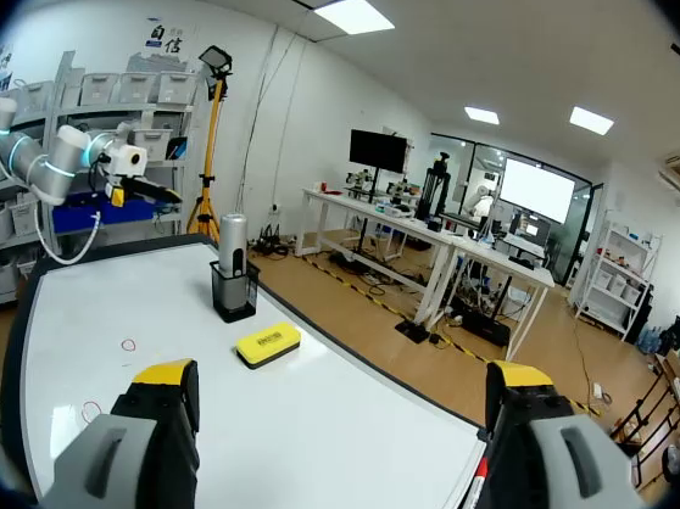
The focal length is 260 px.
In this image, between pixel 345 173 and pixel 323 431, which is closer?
pixel 323 431

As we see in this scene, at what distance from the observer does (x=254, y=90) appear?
7.255ft

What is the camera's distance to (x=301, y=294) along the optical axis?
2111 mm

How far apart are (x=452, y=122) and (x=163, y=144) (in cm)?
548.0

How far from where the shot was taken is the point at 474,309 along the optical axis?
226.4 centimetres

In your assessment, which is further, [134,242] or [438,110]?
[438,110]

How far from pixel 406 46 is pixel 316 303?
302.8 centimetres

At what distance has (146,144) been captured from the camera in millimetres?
1222

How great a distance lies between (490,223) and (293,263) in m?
2.135

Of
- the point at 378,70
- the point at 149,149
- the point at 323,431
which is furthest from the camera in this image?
the point at 378,70

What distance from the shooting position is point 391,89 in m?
3.820

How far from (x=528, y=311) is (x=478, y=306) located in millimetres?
682

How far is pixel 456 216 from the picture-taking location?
2933 mm

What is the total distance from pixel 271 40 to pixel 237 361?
3105mm

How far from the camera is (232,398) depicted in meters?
0.289

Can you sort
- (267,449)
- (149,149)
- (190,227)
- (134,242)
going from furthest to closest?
(190,227) > (149,149) > (134,242) > (267,449)

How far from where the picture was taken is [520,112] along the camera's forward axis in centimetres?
282.2

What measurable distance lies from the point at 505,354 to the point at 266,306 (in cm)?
203.0

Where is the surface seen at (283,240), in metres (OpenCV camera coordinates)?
(-0.708, -0.175, 3.155)

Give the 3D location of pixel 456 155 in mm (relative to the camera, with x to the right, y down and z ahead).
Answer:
(2630, -2251, 5084)

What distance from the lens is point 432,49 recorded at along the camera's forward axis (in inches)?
83.51

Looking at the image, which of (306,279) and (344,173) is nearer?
(306,279)

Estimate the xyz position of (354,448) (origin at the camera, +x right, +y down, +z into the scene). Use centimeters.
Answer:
(1.7, 24.3, 25.3)
